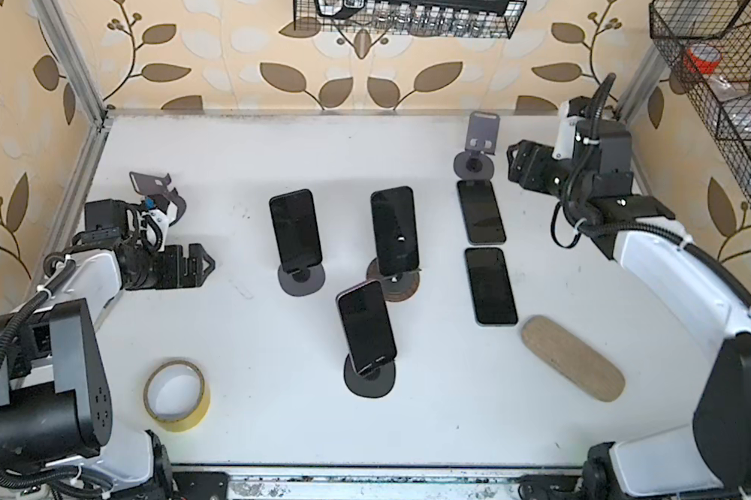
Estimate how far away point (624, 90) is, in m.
1.206
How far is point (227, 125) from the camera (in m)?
1.224
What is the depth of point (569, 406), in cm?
84.7
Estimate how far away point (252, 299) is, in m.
0.957
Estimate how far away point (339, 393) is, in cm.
85.6
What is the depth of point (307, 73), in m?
1.178
